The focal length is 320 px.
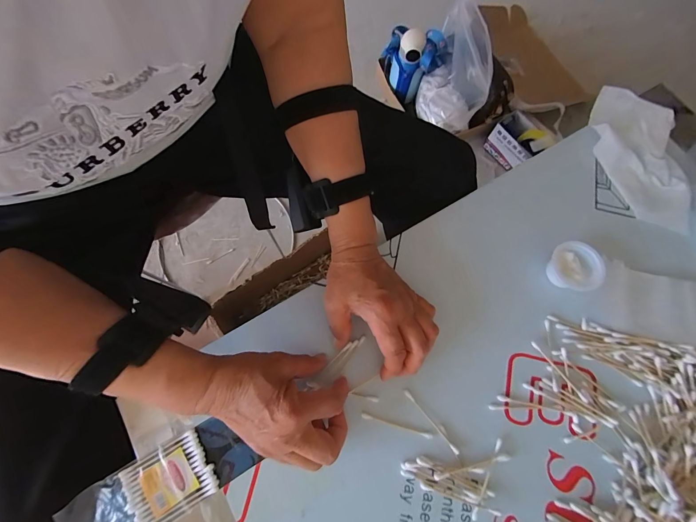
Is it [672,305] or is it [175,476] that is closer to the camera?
[175,476]

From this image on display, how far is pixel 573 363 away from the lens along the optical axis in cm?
33.3

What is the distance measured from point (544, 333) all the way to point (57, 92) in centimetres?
42.6

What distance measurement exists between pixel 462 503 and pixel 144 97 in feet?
1.32

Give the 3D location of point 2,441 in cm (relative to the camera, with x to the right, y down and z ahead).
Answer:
(-30.1, 15.7, 27.8)

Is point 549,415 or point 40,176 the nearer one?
point 40,176

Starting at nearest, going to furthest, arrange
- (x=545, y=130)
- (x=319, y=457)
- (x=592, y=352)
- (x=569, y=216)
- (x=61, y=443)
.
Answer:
(x=319, y=457) → (x=61, y=443) → (x=592, y=352) → (x=569, y=216) → (x=545, y=130)

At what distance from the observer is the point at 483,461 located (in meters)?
0.30

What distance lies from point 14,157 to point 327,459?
11.05 inches

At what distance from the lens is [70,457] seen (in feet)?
0.95

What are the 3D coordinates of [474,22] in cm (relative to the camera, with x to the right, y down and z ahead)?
(25.8, -49.0, 65.6)

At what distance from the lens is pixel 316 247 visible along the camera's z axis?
2.743ft

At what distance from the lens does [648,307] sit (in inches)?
13.41

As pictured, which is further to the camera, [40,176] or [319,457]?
[319,457]

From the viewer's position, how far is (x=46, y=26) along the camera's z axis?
0.423ft

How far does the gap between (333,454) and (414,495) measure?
3.91 inches

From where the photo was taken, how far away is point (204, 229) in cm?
84.1

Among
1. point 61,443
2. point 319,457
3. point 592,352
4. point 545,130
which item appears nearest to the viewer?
point 319,457

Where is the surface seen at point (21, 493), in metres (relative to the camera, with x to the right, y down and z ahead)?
(-0.276, 0.196, 0.270)

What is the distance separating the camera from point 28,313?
0.678 feet

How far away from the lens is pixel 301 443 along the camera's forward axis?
26.2 centimetres

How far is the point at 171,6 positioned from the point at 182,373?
235 millimetres

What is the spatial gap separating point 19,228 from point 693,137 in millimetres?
760
